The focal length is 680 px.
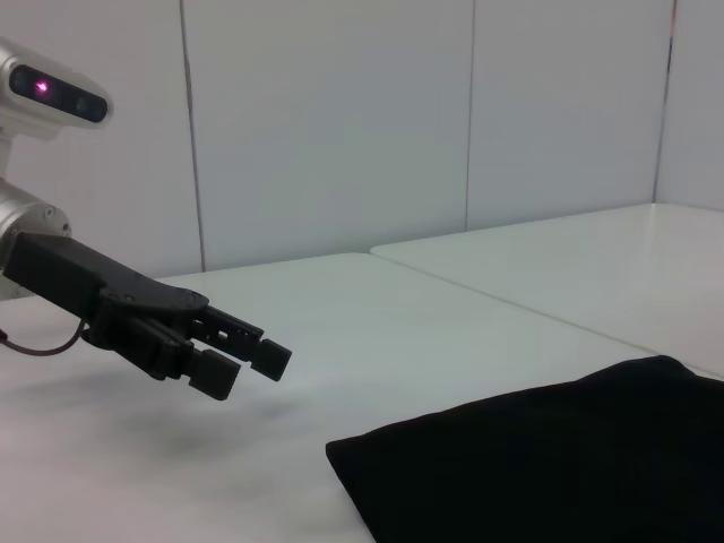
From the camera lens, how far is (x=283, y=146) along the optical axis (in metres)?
0.82

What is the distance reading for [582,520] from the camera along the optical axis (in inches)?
12.63

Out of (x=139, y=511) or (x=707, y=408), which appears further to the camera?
(x=707, y=408)

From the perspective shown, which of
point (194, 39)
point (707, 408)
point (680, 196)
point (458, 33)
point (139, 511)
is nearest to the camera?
point (139, 511)

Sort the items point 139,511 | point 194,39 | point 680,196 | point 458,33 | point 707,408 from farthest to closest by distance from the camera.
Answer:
1. point 680,196
2. point 458,33
3. point 194,39
4. point 707,408
5. point 139,511

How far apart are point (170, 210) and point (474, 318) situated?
368mm

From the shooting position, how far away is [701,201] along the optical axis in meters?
1.11

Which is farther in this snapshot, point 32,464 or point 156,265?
point 156,265

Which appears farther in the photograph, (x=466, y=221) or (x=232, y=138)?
(x=466, y=221)

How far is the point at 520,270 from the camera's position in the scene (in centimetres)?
76.7

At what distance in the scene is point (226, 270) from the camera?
78.6cm

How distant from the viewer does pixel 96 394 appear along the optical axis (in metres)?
0.47

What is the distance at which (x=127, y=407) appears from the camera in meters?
0.45

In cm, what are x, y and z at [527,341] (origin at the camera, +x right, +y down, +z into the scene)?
(12.8, 5.5, 55.4)

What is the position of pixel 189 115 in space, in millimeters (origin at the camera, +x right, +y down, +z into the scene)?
(-196, -172, 752)

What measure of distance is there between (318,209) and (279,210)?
5.2 centimetres

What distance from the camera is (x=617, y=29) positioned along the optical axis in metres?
1.04

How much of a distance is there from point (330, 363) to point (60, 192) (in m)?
0.37

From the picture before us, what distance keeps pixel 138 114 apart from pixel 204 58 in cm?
9.4

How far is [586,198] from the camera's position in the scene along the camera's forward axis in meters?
1.10

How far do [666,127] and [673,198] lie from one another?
0.12 m

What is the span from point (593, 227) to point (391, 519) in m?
0.77

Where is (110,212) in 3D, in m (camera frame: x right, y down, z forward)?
(-0.275, -0.065, 0.734)
